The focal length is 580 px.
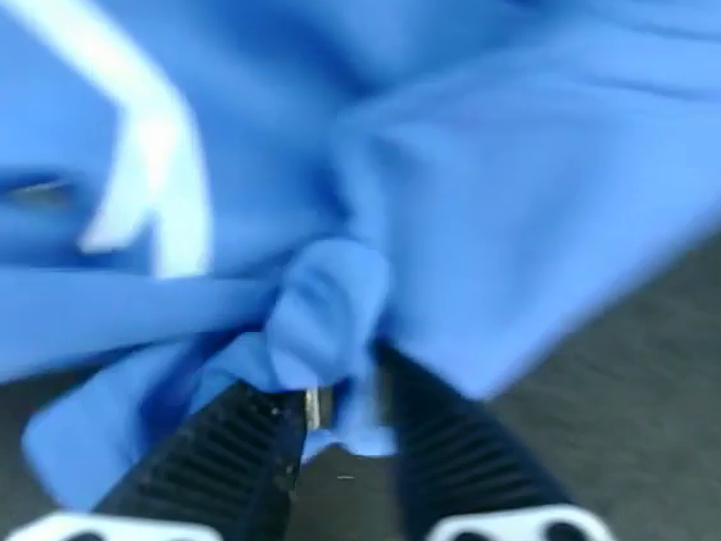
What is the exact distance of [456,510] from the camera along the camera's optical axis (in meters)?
0.08

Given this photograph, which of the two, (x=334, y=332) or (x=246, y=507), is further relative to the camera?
(x=334, y=332)

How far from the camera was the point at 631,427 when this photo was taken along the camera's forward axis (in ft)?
0.53

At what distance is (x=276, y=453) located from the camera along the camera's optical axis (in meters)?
0.10

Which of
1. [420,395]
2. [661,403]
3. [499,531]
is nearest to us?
[499,531]

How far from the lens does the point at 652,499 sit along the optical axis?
175mm

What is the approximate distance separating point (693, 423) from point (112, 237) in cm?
15.9

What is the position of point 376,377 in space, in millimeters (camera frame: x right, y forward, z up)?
(3, 124, -23)

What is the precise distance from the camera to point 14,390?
166 millimetres

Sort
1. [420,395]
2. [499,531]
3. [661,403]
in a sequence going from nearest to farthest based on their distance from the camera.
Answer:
[499,531] < [420,395] < [661,403]

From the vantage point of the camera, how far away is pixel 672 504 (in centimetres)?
17.6

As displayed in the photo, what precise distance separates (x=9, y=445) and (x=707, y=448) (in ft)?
0.67

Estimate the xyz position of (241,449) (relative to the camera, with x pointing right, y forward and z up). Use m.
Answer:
(-0.020, 0.097, -0.030)

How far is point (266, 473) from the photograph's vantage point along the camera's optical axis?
9.4cm

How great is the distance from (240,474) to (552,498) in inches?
1.87

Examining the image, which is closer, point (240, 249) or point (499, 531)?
point (499, 531)

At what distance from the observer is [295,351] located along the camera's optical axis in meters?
0.12

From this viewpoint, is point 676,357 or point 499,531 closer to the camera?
point 499,531

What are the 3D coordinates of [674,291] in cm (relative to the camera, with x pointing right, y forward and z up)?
(7.6, 13.9, -0.5)

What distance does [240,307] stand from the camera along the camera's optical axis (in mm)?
133

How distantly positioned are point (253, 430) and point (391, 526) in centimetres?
10.5

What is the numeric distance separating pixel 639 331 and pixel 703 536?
8.9 centimetres
